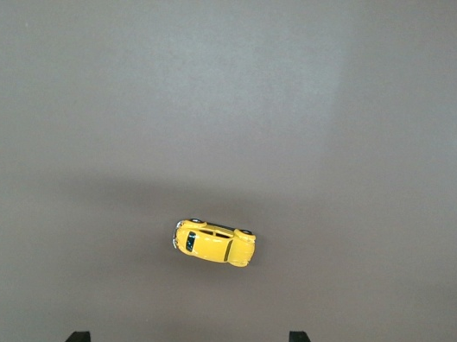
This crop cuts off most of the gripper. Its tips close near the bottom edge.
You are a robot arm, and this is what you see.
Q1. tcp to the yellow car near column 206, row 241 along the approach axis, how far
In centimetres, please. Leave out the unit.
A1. 26.1

